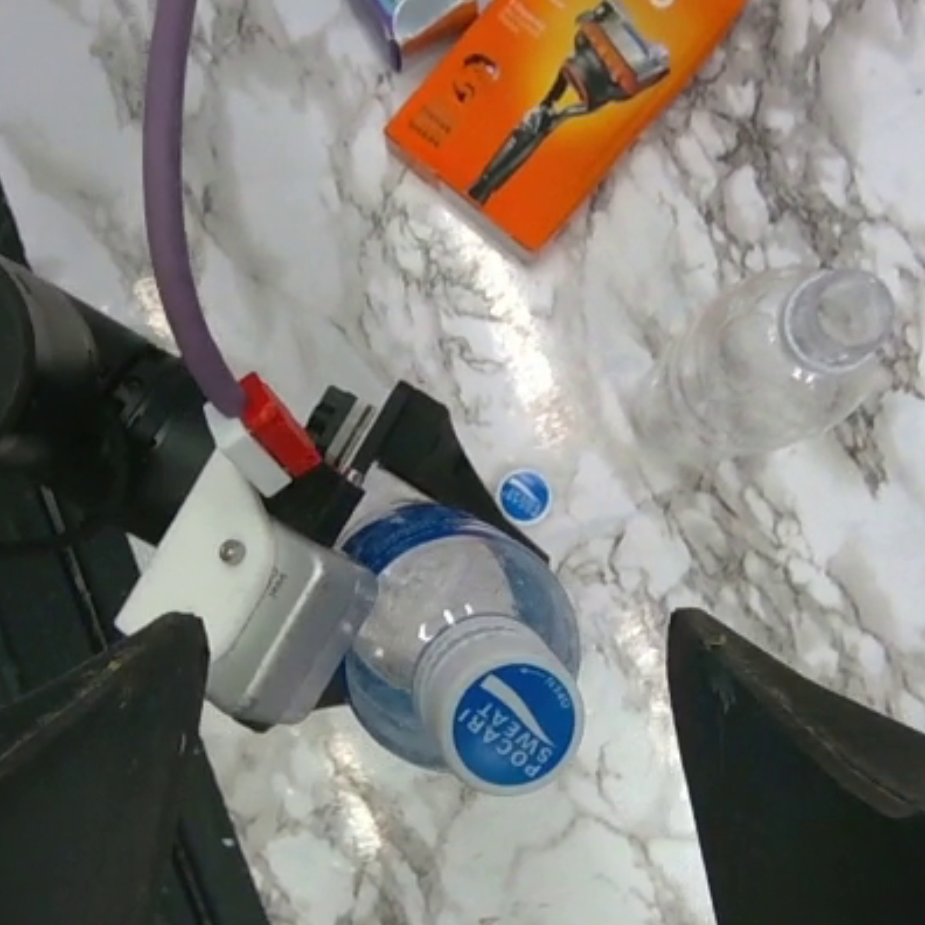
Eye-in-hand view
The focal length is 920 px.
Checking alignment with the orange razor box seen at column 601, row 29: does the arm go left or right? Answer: Right
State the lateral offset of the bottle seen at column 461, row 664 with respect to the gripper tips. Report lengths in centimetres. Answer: 0.4 cm to the right
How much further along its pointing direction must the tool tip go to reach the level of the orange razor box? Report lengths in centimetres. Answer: 39.8 cm
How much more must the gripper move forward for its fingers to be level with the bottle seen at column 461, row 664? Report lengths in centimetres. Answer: 1.1 cm
